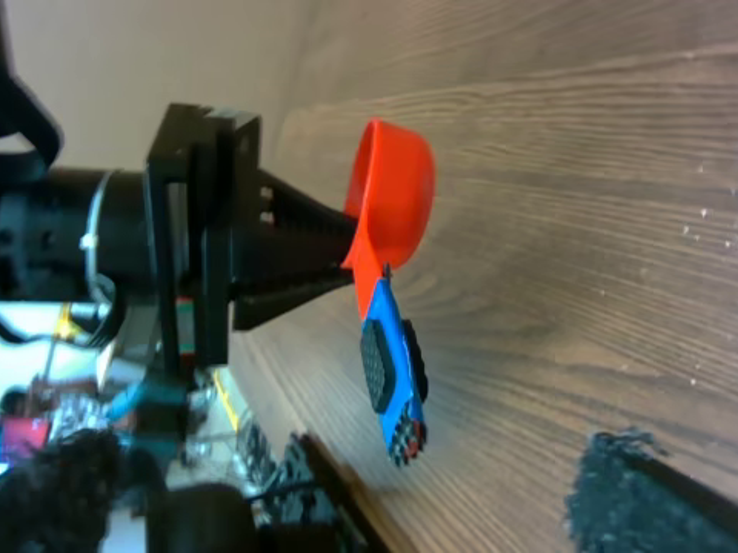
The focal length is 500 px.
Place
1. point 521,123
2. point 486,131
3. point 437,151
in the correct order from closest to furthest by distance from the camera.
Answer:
point 521,123, point 486,131, point 437,151

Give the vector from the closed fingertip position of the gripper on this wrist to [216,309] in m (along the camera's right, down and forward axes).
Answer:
(-0.057, -0.021, 0.100)

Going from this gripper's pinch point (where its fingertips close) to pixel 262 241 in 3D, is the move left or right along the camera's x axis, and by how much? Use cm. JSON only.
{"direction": "left", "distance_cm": 3.8}

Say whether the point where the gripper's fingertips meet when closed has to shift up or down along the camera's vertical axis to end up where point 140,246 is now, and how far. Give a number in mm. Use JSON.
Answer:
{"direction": "up", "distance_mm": 46}

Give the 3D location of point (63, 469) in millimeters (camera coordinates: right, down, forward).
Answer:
(-47, 30, 75)

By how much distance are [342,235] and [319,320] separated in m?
0.35

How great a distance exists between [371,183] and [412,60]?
1.204ft

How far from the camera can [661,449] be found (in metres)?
0.23

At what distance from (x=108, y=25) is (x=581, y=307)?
2.262 feet

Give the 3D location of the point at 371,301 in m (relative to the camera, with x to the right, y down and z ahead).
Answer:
(0.001, 0.008, 0.157)

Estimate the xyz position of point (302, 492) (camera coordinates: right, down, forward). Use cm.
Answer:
(-6.0, 19.4, 44.7)

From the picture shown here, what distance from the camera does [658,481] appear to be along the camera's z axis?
2.92 inches

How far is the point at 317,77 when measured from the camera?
73.7 cm

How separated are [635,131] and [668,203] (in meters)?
0.05

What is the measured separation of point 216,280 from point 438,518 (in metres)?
0.25

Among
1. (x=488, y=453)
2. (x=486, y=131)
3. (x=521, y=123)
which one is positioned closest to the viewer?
(x=488, y=453)

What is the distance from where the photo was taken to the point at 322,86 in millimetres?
710

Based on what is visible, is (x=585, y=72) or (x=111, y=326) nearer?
(x=111, y=326)

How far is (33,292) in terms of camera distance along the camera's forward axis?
0.601ft

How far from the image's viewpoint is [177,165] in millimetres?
164

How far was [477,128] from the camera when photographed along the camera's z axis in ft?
1.30

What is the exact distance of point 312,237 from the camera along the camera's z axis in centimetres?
20.5

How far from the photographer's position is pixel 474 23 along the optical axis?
0.43 m

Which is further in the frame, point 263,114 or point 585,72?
point 263,114

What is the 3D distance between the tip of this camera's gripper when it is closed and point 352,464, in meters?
0.37

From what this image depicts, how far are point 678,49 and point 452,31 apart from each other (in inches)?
9.17

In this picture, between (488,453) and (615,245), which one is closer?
(615,245)
